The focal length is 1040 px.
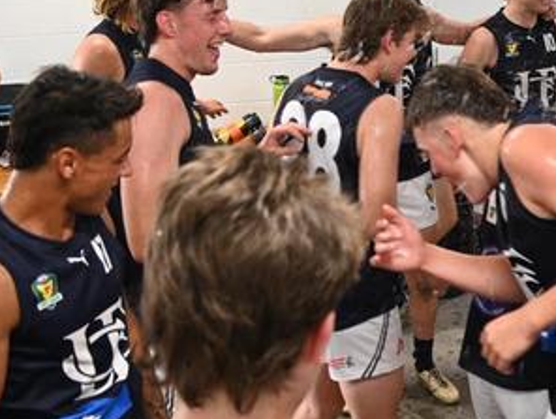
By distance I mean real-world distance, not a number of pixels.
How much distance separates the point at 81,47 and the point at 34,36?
175 centimetres

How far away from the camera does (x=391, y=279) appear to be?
3.46 m

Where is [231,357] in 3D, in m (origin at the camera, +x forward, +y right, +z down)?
(1.19, -0.05, 0.17)

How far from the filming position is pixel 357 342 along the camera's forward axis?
3.40 meters

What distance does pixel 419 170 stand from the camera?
478cm

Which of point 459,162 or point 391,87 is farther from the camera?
point 391,87

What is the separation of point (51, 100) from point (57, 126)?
2.7 inches

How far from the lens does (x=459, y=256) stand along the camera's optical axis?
270 centimetres

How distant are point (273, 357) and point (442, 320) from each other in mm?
4437

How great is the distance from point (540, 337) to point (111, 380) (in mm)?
1029

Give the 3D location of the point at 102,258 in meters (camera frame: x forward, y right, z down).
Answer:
(2.52, -0.41, 0.12)

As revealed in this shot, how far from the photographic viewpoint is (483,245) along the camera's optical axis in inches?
117

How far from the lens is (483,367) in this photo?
9.41ft

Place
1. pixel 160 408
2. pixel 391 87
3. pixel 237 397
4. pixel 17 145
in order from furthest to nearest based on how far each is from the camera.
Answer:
pixel 391 87, pixel 160 408, pixel 17 145, pixel 237 397

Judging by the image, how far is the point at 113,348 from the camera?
2.52 metres

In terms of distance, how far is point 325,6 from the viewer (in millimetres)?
6704

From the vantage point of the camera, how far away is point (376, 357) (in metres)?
3.39

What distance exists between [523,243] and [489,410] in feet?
2.44

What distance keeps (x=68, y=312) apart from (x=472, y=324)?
121 cm

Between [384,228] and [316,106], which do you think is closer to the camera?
[384,228]

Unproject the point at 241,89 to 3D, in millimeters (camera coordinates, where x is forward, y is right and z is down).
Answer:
(6589, -222, -747)

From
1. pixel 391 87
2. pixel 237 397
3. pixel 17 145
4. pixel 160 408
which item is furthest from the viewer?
pixel 391 87
